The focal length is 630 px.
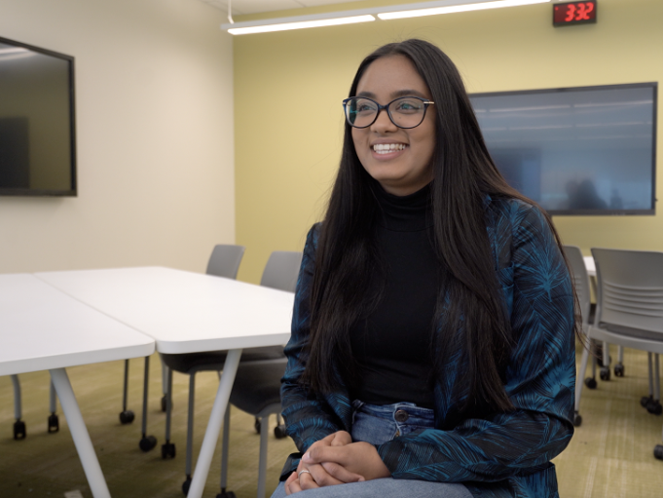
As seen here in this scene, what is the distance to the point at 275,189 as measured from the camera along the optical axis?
6.25m

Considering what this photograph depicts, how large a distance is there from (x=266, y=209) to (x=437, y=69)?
17.2 ft

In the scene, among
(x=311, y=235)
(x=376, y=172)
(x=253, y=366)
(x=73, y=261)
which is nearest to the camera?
(x=376, y=172)

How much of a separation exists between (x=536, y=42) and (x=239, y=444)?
4.12m

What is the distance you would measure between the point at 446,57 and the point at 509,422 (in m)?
0.65

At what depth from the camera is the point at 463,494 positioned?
3.15 ft

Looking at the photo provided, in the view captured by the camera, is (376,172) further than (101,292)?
No

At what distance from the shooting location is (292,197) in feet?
20.3

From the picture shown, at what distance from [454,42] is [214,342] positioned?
15.3 ft

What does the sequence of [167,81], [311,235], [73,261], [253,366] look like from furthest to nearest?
[167,81] > [73,261] > [253,366] > [311,235]

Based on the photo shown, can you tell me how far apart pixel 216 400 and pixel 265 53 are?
507cm

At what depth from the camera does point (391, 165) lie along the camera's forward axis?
1.14 m

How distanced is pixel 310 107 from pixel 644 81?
2.94m

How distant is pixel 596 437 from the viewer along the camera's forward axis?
286cm

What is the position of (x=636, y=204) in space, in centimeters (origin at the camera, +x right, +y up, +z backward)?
(236, 35, -475)

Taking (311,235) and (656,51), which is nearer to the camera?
(311,235)

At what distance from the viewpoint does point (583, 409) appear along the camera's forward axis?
3.29 meters

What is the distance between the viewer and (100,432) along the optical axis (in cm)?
301

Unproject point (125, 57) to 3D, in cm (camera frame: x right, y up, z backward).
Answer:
(-160, 148, -495)

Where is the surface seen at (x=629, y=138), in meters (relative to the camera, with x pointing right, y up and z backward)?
(2.31, 0.85, -4.76)

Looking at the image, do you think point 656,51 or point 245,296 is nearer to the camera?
point 245,296

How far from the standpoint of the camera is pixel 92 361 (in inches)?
56.0

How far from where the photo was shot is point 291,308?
2059 mm
